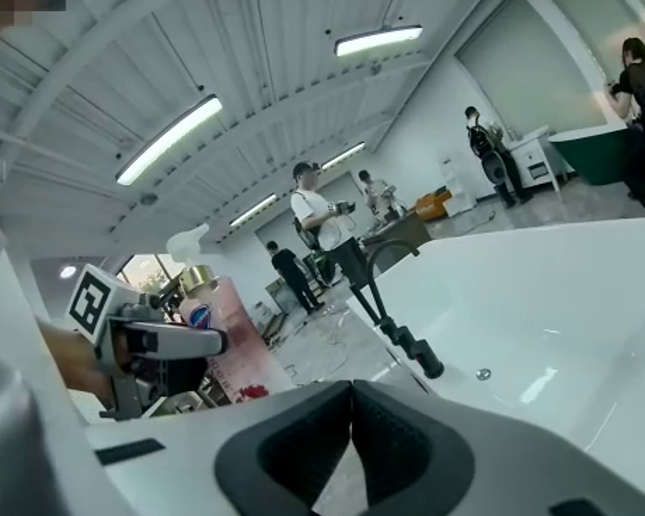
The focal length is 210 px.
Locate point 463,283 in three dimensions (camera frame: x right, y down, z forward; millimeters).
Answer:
(843, 145, 1094)

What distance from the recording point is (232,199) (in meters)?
4.507

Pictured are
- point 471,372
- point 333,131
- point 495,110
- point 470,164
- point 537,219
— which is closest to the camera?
point 471,372

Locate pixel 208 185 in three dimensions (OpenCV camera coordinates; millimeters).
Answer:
(-1942, -1228, 3423)

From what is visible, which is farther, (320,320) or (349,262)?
(320,320)

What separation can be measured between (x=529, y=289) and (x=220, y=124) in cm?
329.5

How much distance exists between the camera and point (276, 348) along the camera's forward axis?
3.439 m

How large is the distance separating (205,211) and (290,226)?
2.059 m

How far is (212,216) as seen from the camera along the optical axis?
453.4 cm

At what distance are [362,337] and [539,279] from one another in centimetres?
164.4

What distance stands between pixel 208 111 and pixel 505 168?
3516 mm

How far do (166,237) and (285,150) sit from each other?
285.8cm

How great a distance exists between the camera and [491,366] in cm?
68.9

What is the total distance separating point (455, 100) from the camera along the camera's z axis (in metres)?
2.862

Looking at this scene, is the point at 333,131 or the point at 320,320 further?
the point at 333,131

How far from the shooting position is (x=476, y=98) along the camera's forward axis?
8.194ft

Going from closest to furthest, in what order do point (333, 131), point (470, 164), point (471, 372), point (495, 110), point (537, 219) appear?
point (471, 372) < point (537, 219) < point (495, 110) < point (470, 164) < point (333, 131)

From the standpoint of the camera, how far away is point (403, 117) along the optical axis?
4.269m

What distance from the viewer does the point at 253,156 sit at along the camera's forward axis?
3.501 meters

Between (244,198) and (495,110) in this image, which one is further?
(244,198)

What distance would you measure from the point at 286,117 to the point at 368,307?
9.752ft

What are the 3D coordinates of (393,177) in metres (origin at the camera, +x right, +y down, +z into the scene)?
(2.023, -2.425, 5.890)

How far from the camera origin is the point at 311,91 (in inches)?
103.04
